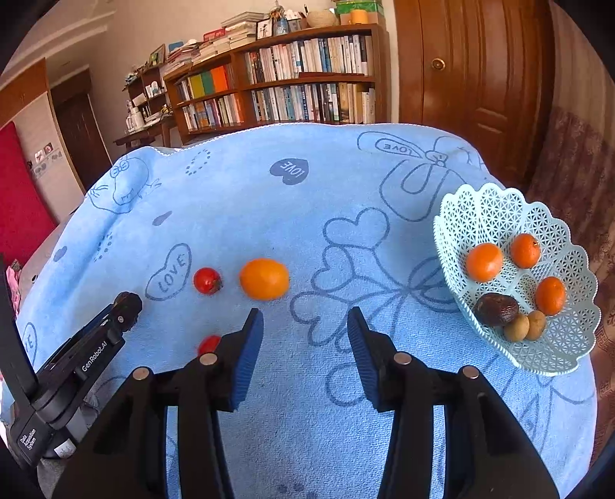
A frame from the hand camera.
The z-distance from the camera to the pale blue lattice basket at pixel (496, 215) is 20.7 centimeters.
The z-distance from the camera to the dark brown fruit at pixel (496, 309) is 13.9 centimeters.
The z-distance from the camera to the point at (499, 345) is 10.0 centimeters.
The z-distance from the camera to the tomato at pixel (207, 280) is 20.6 centimeters.
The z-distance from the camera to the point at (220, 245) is 25.6 centimeters.
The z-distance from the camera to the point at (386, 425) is 12.3 centimeters.
